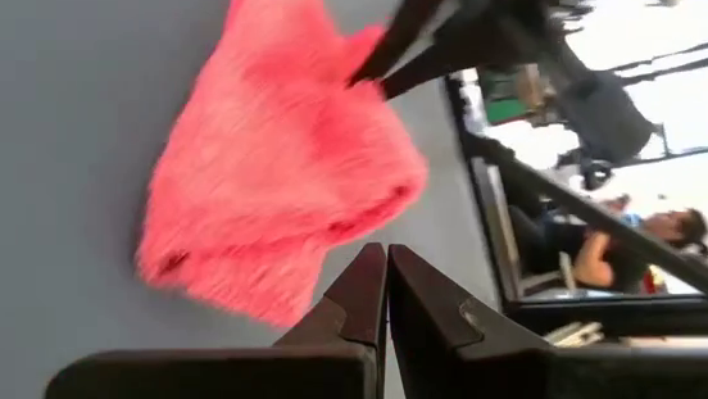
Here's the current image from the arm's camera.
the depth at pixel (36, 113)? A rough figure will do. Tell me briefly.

I'd estimate 11 cm.

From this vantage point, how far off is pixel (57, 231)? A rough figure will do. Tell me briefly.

Its depth is about 11 cm.

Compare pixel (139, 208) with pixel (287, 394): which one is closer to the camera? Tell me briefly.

Pretty sure it's pixel (287, 394).

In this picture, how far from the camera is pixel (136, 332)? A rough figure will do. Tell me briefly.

13 cm or so.

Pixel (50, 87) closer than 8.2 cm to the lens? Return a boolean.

false

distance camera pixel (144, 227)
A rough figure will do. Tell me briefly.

13 cm or so.

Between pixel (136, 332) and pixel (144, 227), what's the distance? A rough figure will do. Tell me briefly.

Close to 3 cm.

